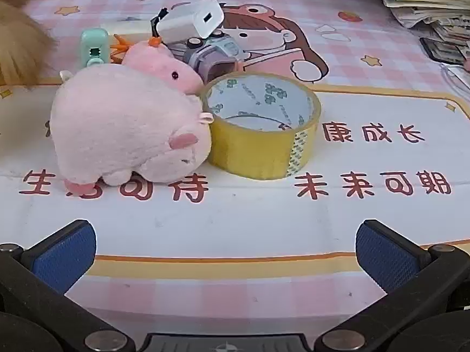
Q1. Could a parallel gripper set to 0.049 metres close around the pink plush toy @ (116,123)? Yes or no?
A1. No.

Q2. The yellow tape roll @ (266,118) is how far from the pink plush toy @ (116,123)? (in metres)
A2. 0.152 metres

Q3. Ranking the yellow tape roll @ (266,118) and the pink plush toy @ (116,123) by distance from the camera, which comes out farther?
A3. My answer is the yellow tape roll.

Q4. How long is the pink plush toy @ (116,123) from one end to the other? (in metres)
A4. Maybe 0.104 metres.

